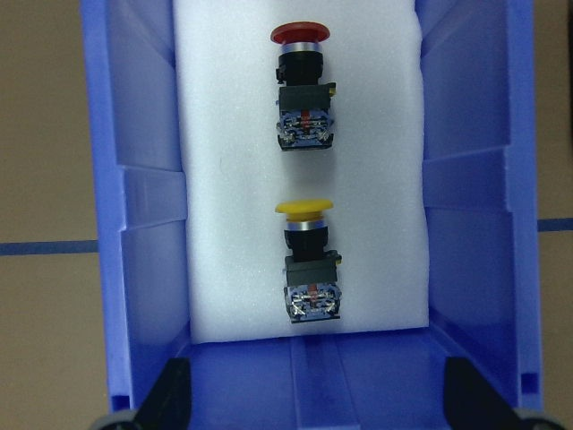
How far left or right should I steer the arm to line up with the red button at (303, 85)? Answer in millimeters. Roughly is fine. Answer in a sentence.
I need to move sideways to line up with the red button at (303, 85), and the move is 4 mm left.
Is the yellow button at (307, 260) positioned less than 200 mm from the arm's fingertips?
yes
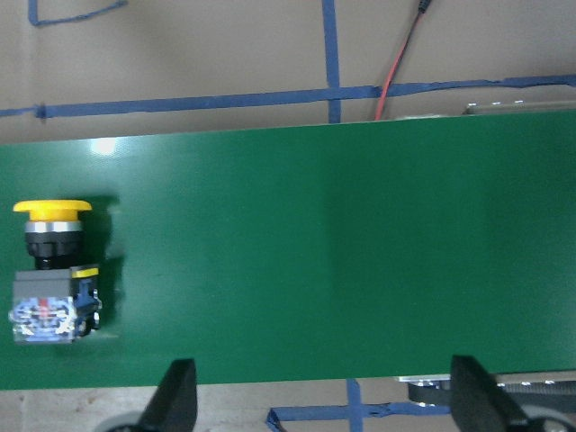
How far left or right should I steer the arm to line up with the yellow button at (54, 270)? Answer in millimeters. Roughly is fine. Answer in a sentence.
I need to move sideways to line up with the yellow button at (54, 270), and the move is 143 mm left.
